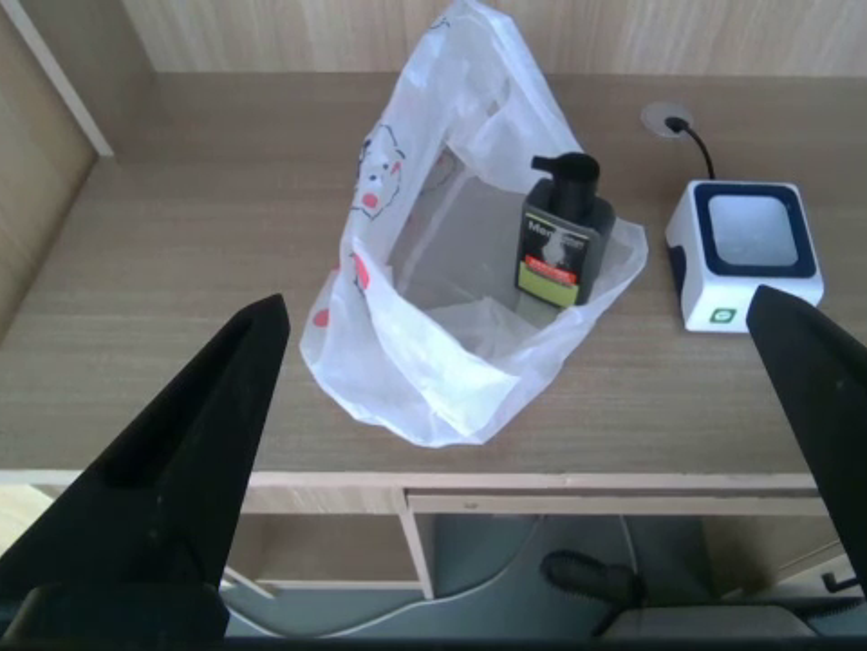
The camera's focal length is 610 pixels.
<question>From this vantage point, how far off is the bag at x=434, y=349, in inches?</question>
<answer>Estimated at 14.6in.</answer>
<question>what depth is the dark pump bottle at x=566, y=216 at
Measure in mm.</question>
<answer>It's 416mm away.</answer>
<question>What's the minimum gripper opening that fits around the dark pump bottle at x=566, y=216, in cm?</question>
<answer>6.2cm, roughly.</answer>
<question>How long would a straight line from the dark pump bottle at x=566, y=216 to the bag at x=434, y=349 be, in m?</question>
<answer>Roughly 0.136m in a straight line.</answer>
